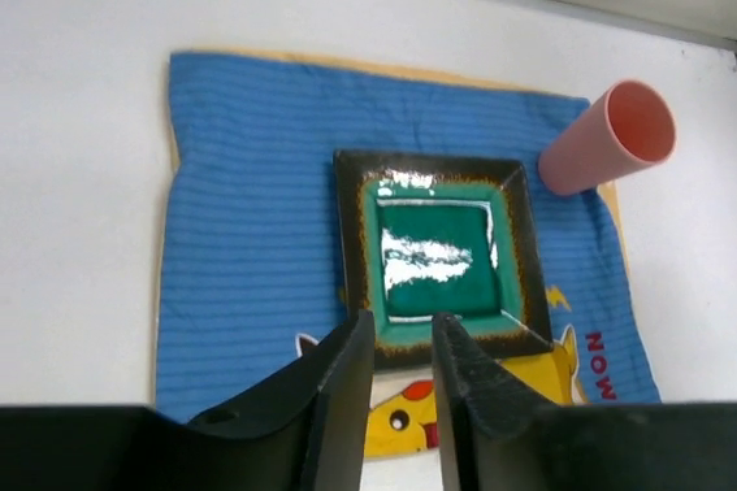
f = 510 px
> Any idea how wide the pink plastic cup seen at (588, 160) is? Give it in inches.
Approx. 2.8 inches.
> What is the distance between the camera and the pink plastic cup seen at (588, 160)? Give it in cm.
Approx. 49.9 centimetres.
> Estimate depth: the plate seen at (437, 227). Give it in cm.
Approx. 50.3 centimetres.
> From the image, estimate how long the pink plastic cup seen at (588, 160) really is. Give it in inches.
Approx. 5.3 inches.
